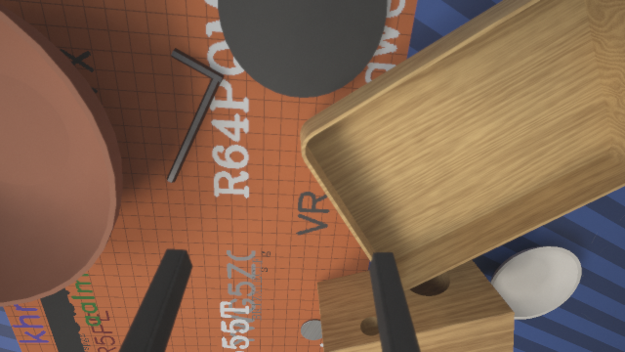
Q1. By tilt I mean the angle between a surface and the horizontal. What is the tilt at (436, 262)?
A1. 90 degrees.

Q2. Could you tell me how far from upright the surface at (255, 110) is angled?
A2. 90 degrees.

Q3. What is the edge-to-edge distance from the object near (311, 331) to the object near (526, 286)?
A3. 14.3 cm.

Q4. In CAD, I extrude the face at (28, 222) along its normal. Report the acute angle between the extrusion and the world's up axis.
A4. 35 degrees.

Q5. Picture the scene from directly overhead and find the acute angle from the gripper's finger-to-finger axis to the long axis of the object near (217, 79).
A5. 61 degrees.

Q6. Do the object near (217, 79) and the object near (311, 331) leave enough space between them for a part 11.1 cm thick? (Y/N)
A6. Y.

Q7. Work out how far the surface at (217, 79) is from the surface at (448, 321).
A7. 21.8 cm.

